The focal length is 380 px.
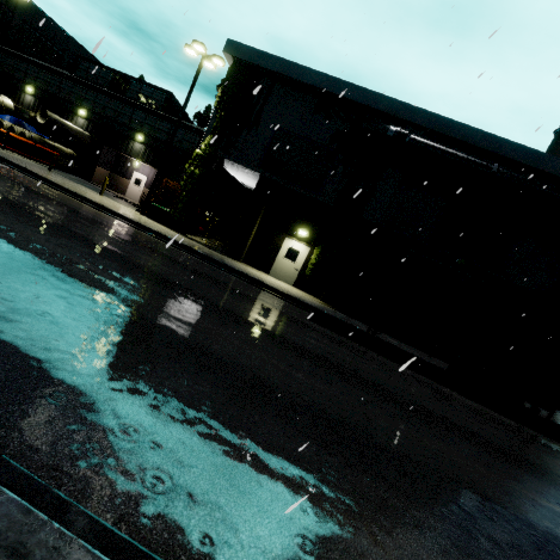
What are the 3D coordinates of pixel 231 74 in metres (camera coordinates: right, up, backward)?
(-2.83, 11.32, -21.58)

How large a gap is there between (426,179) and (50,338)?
2037 cm

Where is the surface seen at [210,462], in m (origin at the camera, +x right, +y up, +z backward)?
(-0.68, -1.76, -3.54)

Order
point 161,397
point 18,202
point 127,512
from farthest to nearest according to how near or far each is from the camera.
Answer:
point 18,202 → point 161,397 → point 127,512

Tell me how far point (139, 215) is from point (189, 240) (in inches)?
148

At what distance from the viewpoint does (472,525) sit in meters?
4.86

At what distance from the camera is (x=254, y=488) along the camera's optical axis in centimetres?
349

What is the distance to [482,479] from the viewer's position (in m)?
6.67

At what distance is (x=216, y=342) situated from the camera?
7.11 meters

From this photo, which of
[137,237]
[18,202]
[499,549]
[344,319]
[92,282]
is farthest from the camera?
[344,319]

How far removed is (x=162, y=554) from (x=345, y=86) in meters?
21.6

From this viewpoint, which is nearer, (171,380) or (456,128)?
(171,380)

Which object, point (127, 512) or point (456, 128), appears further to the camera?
point (456, 128)

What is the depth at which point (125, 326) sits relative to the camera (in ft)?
18.9

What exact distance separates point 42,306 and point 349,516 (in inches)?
184

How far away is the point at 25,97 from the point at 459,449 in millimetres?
42695

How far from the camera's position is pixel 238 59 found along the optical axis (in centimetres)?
2113

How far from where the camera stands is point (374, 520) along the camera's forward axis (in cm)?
395

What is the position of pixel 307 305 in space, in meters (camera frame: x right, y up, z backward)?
(1.13, -1.15, -17.07)

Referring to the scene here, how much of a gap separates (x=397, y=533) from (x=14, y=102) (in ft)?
145

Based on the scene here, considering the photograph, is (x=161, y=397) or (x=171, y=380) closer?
(x=161, y=397)

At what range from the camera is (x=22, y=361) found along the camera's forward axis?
363cm

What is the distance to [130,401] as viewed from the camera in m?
3.87
